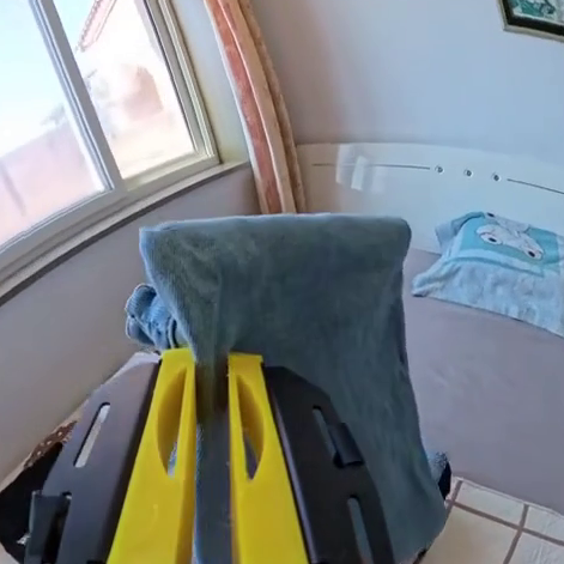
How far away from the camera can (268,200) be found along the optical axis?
2.002 m

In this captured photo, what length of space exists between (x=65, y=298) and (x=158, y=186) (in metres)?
0.863

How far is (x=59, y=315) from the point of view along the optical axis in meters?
1.024

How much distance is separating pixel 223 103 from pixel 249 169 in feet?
1.471

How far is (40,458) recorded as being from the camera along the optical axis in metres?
0.774

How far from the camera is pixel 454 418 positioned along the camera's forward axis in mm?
877

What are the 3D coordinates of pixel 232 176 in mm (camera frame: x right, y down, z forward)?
(-255, -601, 1889)

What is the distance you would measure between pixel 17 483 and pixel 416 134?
232.6 centimetres

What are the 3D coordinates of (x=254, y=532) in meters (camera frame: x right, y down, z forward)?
(-0.004, 0.050, 0.054)

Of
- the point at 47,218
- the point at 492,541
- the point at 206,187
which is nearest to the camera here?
the point at 492,541

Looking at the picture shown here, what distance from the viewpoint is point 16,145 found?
1.158 metres

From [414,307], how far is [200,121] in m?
1.639

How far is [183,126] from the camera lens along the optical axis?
1.997 meters

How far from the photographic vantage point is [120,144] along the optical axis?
1620mm

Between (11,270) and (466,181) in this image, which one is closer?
(11,270)

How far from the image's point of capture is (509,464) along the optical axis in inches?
28.23

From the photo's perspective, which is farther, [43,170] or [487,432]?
[43,170]

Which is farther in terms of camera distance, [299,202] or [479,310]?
[299,202]

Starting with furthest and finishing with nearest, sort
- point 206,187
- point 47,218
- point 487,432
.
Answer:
point 206,187 → point 47,218 → point 487,432

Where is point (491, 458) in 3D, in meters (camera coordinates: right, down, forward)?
(0.599, 0.416, 0.741)

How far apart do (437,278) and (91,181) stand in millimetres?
1652

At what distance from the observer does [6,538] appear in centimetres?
50.0

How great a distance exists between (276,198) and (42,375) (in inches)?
60.20
